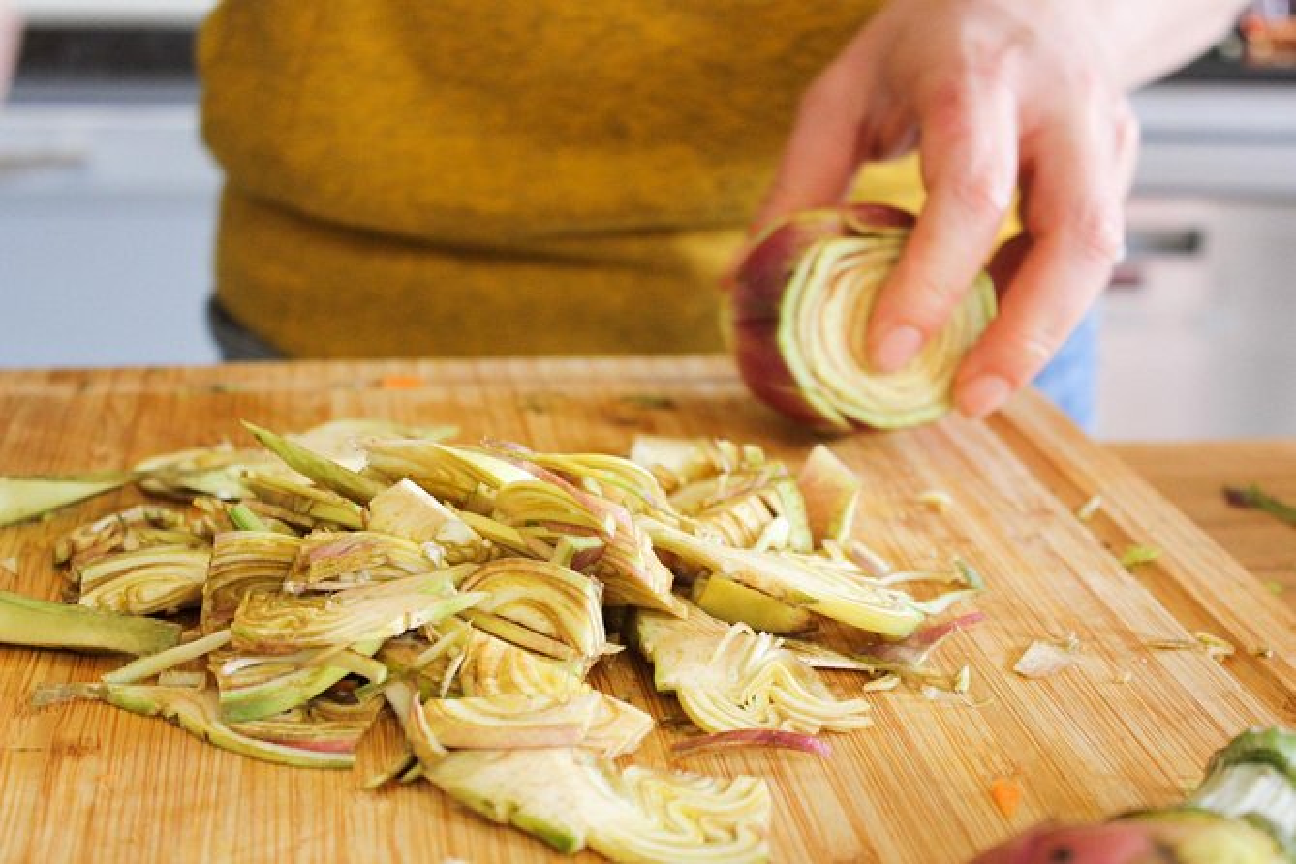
If I'm looking through this camera, how far away is the artichoke heart at pixel <802, 582>? Answer in a sentence.

Measured from the camera, the artichoke heart at pixel <802, 582> is 53 cm away.

Give me the width of the halved artichoke at pixel <832, 322>, please. Answer in a sentence.

The halved artichoke at pixel <832, 322> has a width of 6 cm.

Which would measure longer end to end, the small crumb at pixel <1198, 644> or the artichoke slice at pixel <196, 719>? Answer in a sentence.

Of the small crumb at pixel <1198, 644> and the artichoke slice at pixel <196, 719>, the one you would call bigger is the artichoke slice.

Please tell me the depth of the small crumb at pixel <1198, 644> as seen from the camera. Answer in a sentence.

Judging by eye, the small crumb at pixel <1198, 644> is 54 cm from the camera.

Depth of the artichoke slice at pixel <196, 719> from the viewer? Answer in a sentence.

The distance between the lens and the artichoke slice at pixel <196, 719> is 49 cm.

